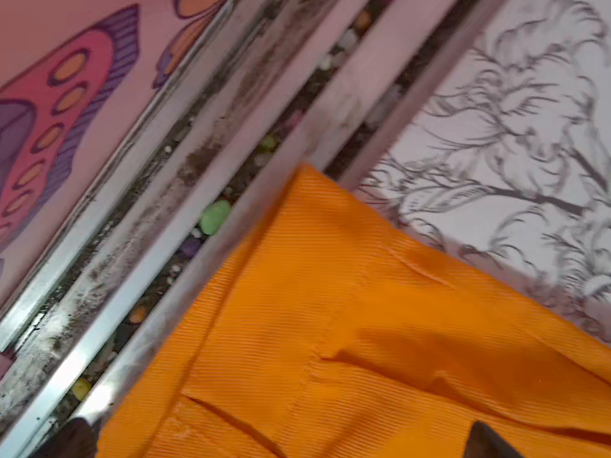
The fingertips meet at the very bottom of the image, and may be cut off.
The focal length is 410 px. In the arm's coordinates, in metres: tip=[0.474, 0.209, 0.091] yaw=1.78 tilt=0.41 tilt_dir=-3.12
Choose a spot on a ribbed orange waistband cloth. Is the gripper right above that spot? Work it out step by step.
Ribbed orange waistband cloth: at (281, 449)
Where the gripper would land: (267, 334)
Gap right in the image ~ 0.005 m
Gap up in the image ~ -0.046 m
Image right, in the arm's axes = (cos(yaw), sin(yaw)) = (cos(1.78), sin(1.78)) = (-0.208, 0.978)
Image up, in the arm's axes = (-sin(yaw), cos(yaw)) = (-0.978, -0.208)
Move = gap right * image right + gap up * image up = 0.005 * (-0.208, 0.978) + (-0.046) * (-0.978, -0.208) = (0.044, 0.014) m
Target = tip + move = (0.474, 0.209) + (0.044, 0.014) = (0.518, 0.223) m
Distance to move = sqrt(0.044**2 + 0.014**2) = 0.046 m
Lined up (within 0.02 m)? 0.046 >= 0.02, so no
